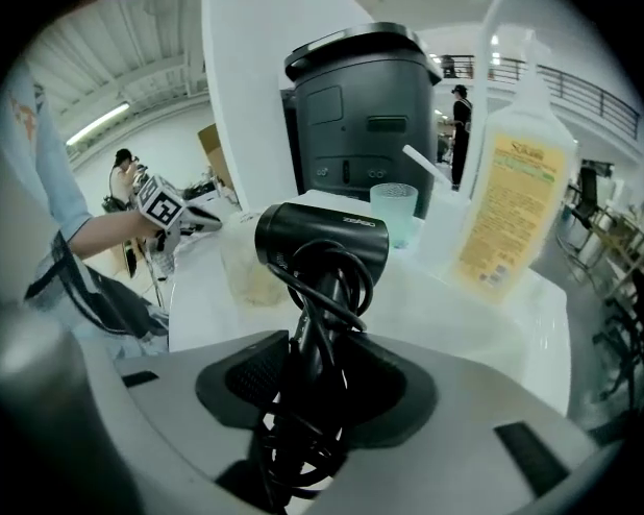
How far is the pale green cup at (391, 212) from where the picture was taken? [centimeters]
23.7

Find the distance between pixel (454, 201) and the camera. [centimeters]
15.6

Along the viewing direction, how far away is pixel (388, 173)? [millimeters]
465

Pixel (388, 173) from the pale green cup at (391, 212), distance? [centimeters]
32.7

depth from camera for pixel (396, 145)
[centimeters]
40.0

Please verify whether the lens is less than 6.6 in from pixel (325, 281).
yep

